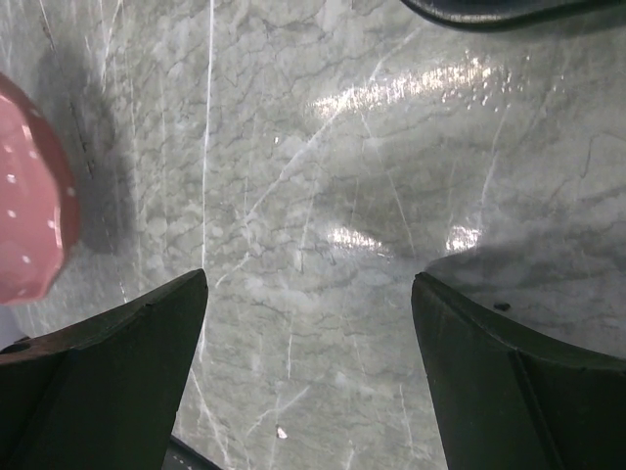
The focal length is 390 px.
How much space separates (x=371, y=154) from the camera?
14.8 centimetres

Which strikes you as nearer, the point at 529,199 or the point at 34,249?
the point at 529,199

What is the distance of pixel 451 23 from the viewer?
3.79 inches

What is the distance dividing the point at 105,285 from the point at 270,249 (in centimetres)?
24.0

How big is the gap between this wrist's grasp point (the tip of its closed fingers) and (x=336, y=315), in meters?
0.04

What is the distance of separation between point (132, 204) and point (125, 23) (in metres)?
0.12

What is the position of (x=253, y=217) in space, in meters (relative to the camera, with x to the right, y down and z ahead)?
(-0.035, -0.008, 0.200)

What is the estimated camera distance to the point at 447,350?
0.348ft

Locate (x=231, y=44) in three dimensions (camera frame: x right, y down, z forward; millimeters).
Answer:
(-41, -87, 176)

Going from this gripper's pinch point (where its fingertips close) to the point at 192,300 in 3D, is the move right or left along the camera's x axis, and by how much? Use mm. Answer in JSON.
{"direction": "left", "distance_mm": 39}

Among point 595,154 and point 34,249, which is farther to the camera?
point 34,249

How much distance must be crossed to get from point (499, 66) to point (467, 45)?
0.039 feet

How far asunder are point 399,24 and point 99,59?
215 millimetres

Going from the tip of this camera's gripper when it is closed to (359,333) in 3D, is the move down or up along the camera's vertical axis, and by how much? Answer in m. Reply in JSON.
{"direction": "down", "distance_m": 0.028}

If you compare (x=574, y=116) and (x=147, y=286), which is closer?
(x=574, y=116)

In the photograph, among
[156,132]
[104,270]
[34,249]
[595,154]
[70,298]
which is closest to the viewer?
[595,154]

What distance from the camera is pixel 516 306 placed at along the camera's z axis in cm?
13.0

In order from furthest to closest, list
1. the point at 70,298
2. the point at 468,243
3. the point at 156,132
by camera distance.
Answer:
the point at 70,298 > the point at 156,132 > the point at 468,243

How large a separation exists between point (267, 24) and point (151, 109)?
0.11 metres

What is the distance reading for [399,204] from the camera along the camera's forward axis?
5.75 inches

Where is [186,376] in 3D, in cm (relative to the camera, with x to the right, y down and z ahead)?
(-4.5, 4.9, 13.0)

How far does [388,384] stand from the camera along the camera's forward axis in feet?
0.57

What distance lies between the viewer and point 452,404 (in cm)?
10.3

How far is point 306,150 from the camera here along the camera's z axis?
0.17 meters

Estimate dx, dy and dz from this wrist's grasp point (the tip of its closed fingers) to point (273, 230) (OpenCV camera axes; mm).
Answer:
(-18, -20, 44)

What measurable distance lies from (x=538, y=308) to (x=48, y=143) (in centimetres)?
28.9

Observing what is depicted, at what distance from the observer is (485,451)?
0.08 metres
